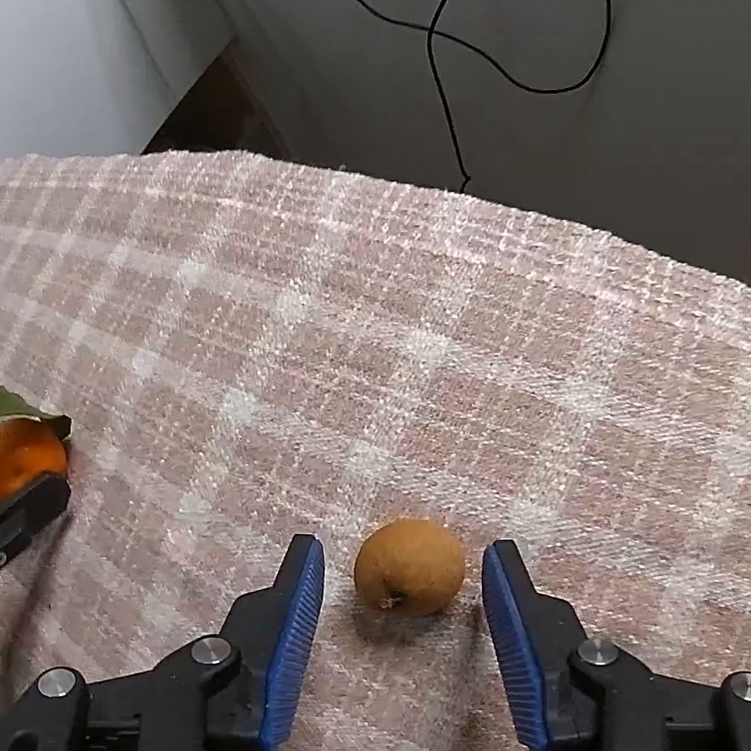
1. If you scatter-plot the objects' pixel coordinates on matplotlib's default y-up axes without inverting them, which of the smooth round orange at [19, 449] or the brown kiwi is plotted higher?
The brown kiwi.
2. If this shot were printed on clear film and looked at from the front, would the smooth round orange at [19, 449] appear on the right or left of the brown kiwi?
Left.
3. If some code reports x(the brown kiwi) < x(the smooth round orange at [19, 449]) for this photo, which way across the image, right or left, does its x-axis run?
Left.
